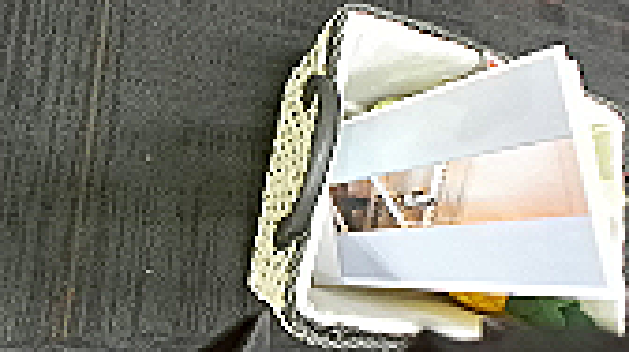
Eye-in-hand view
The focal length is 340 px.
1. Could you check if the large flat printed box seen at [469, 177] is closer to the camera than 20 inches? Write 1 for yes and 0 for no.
1
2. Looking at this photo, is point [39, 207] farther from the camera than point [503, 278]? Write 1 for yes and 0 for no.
1
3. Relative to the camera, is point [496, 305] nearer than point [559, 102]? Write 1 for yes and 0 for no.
0
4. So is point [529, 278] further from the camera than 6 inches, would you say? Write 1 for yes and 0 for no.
1
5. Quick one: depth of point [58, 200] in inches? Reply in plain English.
It's about 13.7 inches away.
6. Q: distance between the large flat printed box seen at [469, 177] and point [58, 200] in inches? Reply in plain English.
Somewhere around 15.8 inches.
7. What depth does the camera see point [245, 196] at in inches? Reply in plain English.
Point [245, 196] sits about 16.3 inches away.
